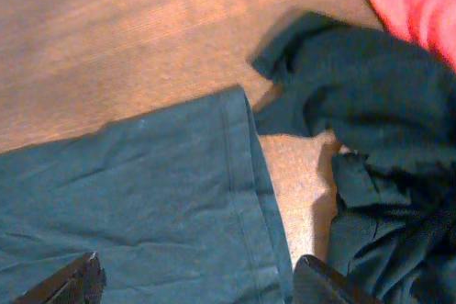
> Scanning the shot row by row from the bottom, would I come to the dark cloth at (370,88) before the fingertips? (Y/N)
N
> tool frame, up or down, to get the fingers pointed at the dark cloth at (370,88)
up
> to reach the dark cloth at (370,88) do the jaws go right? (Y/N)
Y
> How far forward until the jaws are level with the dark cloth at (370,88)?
~0.192 m
